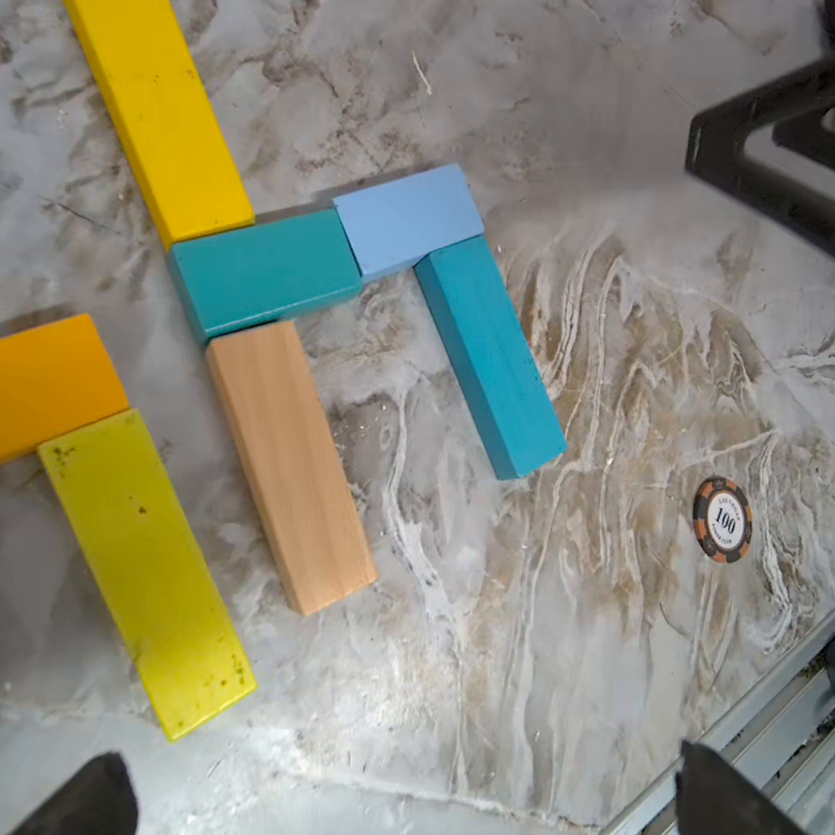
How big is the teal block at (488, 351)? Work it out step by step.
Real span ≈ 8.9 cm
Edges: (447, 247), (535, 468)
Apparent span = sqrt((535 - 447)^2 + (468 - 247)^2) = 238 px
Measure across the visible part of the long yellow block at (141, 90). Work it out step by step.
Real span ≈ 3.1 cm
Edges: (106, 105), (195, 69)
Apparent span = sqrt((195 - 106)^2 + (105 - 69)^2) = 96 px
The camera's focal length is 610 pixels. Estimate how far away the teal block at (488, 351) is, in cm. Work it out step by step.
Distance = focal length * real span / apparent span = 610 * 8.9 / 238 = 22.8 cm
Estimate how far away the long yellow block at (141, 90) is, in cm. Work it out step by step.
Distance = focal length * real span / apparent span = 610 * 3.1 / 96 = 19.7 cm
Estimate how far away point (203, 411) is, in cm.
20.5
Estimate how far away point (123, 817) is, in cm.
9.2
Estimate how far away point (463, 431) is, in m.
0.248
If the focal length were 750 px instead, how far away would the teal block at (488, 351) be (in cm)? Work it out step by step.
Distance = focal length * real span / apparent span = 750 * 8.9 / 238 = 28.0 cm
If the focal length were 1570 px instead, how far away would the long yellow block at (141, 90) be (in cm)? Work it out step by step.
Distance = focal length * real span / apparent span = 1570 * 3.1 / 96 = 50.7 cm
